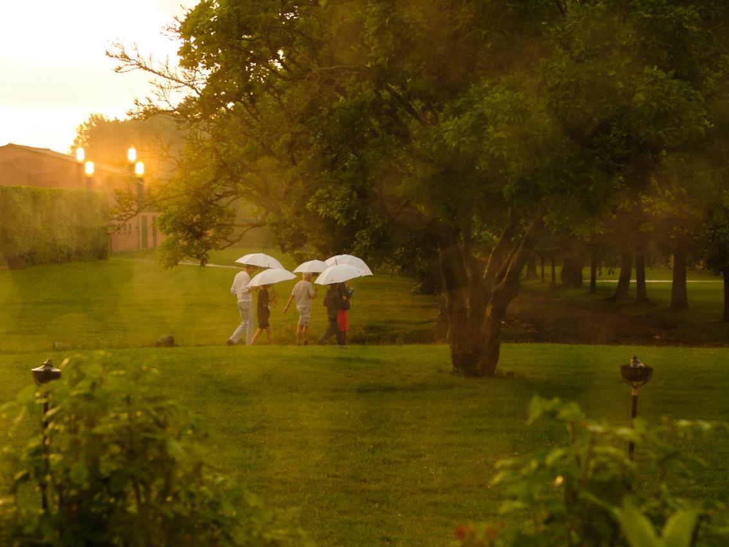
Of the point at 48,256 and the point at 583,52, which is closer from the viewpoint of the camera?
the point at 583,52

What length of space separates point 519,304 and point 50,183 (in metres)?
36.4

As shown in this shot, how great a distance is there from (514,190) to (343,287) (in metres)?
9.68

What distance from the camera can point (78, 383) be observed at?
3.32 metres

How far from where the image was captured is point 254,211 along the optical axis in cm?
1736

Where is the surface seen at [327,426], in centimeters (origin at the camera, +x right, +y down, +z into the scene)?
(-47, 194, 1162)

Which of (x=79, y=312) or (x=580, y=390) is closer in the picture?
(x=580, y=390)

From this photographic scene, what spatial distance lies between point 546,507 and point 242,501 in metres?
1.29

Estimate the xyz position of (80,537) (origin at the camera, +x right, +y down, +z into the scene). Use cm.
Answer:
(-100, 93, 321)

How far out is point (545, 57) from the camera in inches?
491

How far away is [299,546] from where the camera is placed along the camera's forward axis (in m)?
7.00

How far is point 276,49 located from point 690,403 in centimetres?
819

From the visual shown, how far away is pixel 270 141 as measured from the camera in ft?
46.8

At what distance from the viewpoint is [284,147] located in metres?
14.2

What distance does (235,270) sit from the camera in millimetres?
52230

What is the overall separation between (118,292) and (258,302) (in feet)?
55.5

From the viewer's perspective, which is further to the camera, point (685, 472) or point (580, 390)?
point (580, 390)

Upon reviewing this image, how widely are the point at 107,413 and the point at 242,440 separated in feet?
25.0

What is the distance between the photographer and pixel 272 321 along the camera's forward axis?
28.6 meters

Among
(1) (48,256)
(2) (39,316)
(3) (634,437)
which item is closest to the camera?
(3) (634,437)

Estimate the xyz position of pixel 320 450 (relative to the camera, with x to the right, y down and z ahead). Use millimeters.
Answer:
(-496, 2011, 10423)

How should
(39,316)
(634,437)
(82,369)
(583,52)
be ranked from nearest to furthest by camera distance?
1. (634,437)
2. (82,369)
3. (583,52)
4. (39,316)

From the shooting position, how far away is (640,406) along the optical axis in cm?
1333
